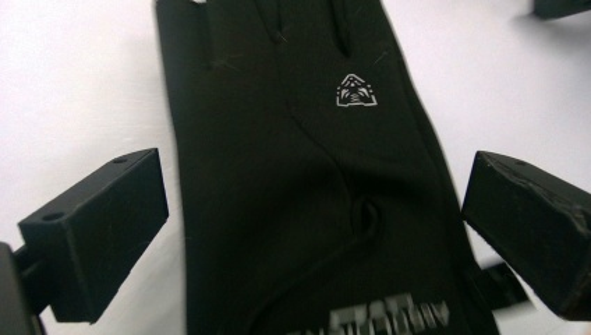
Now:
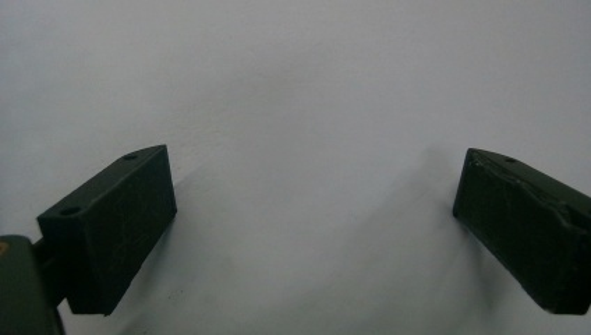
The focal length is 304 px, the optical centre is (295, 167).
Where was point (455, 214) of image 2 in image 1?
on the gripper
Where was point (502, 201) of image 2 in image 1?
on the gripper
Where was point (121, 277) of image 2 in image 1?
on the gripper
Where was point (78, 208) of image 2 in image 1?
on the gripper
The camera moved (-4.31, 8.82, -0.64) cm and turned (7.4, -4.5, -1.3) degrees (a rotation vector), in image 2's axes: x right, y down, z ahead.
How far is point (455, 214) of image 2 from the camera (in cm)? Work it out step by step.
In image 1: it moves with the camera, so can't triangulate
Depth ≈ 9.8 cm
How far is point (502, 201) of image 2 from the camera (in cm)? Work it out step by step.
In image 1: it moves with the camera, so can't triangulate
Depth ≈ 7.1 cm
